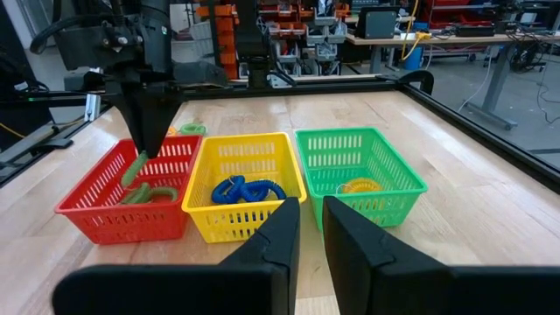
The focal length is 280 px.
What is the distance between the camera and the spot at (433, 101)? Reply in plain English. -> I'd say 60 centimeters.
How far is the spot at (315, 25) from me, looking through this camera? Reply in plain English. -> 204 centimeters from the camera.
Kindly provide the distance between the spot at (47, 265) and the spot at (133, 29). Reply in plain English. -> Just about 23 centimeters.
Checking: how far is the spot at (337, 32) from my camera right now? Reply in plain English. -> About 207 centimeters from the camera.
